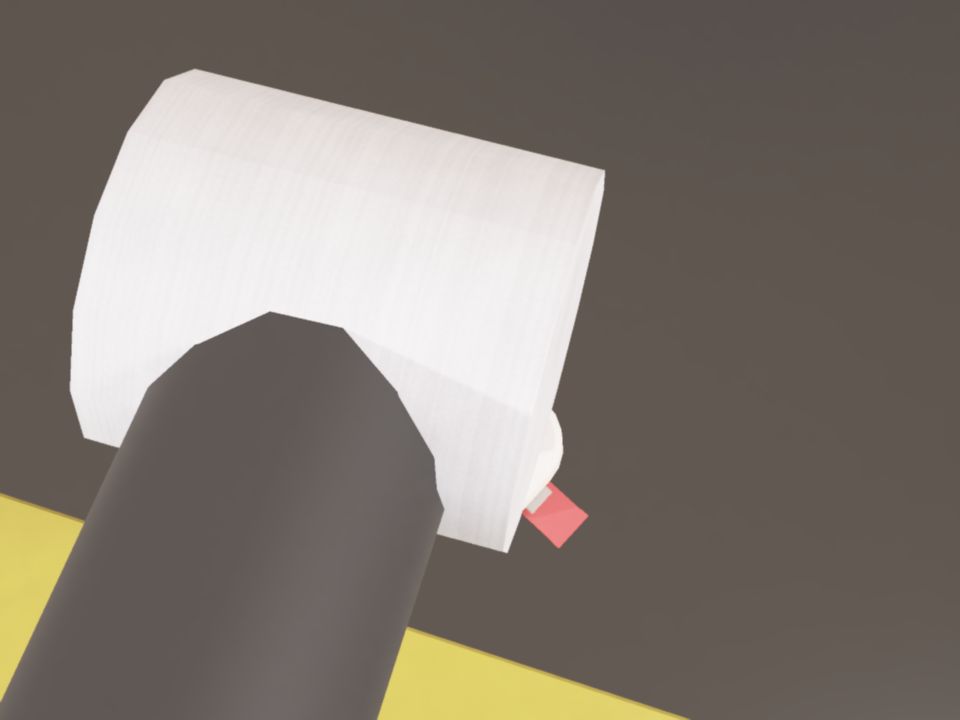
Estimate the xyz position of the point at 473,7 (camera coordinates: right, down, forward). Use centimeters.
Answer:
(-0.8, -45.8, 207.5)

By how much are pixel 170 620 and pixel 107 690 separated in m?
0.018

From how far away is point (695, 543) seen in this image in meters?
1.822

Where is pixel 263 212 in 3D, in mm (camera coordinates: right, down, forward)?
(-50, -34, 368)

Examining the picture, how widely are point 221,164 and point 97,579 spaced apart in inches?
4.00

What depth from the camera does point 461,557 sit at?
5.955ft

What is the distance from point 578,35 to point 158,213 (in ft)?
5.732

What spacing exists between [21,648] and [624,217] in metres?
1.252

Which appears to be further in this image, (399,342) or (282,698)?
(399,342)

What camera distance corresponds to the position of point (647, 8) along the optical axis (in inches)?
81.71

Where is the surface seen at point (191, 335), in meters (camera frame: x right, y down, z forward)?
(-0.066, -0.006, 0.368)

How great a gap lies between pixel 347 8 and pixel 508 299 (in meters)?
1.778

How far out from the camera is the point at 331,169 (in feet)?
1.228

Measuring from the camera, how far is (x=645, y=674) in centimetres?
176.9

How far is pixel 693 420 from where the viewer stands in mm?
1875

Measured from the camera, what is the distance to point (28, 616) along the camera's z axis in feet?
2.755

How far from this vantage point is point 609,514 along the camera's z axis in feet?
6.017

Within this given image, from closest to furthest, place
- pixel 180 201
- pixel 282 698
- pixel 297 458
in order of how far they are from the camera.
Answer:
pixel 282 698 → pixel 297 458 → pixel 180 201

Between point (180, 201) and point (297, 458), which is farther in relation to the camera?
point (180, 201)

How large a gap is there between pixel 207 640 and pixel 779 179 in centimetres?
174.6

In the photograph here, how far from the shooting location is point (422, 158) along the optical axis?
0.381m

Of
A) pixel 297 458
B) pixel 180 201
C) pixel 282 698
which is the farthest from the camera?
pixel 180 201
